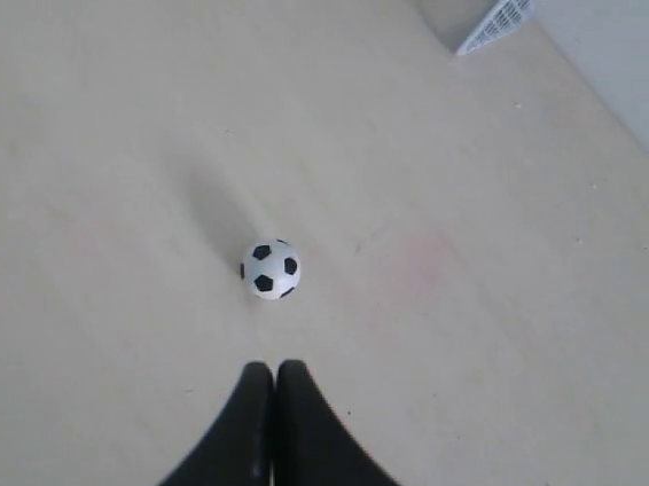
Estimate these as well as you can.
A grasp on the soccer ball located at 271,266 requires a jaw opening of about 33 mm.
